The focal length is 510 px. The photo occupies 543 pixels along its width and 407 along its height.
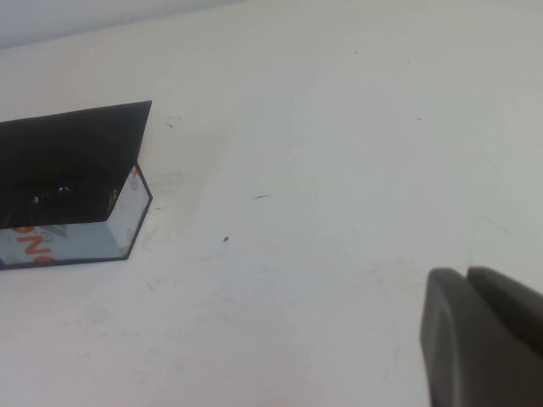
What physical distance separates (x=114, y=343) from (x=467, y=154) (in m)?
0.27

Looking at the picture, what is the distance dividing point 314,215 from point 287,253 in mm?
39

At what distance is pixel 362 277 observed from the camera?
0.993ft

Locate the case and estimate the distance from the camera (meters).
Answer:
[77,144], 0.383 meters

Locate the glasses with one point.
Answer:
(58, 198)

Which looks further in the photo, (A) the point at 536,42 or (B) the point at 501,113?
(A) the point at 536,42

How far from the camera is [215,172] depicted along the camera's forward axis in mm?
414

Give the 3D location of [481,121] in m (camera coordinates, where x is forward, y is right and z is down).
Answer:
(0.402, 0.169, -0.068)

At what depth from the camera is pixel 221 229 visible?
35.9 centimetres

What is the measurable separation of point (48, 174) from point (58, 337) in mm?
124

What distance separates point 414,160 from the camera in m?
0.38

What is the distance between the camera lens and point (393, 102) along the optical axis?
447mm

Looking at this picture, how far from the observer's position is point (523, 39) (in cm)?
49.1

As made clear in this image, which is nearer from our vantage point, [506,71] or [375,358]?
[375,358]

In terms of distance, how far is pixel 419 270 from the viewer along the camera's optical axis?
30.0 centimetres

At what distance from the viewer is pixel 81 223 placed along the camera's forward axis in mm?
329

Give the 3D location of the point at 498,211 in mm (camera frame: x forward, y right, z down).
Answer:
(324, 148, 1)

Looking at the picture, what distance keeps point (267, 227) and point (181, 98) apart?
0.23 m

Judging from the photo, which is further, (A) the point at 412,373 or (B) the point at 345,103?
(B) the point at 345,103
